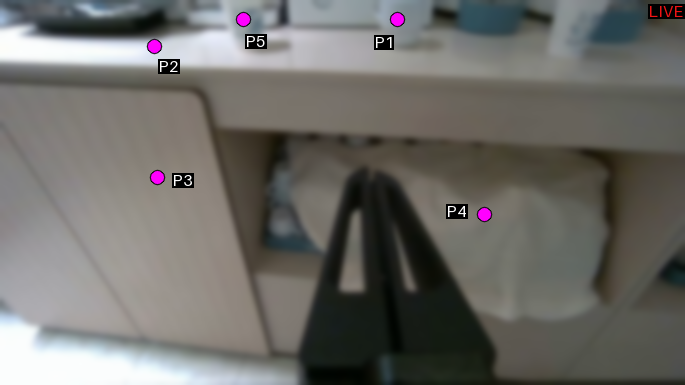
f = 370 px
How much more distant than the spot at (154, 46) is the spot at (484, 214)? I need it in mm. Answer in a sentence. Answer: It's 127mm deeper.
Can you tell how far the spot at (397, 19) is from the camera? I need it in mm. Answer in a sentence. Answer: It's 594mm away.
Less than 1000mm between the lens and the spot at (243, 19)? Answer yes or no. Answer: Yes.
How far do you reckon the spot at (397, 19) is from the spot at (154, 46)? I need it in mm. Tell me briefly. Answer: Approximately 428mm.
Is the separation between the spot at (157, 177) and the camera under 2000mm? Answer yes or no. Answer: Yes.
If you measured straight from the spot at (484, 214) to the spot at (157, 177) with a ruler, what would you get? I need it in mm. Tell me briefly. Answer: Just about 665mm.
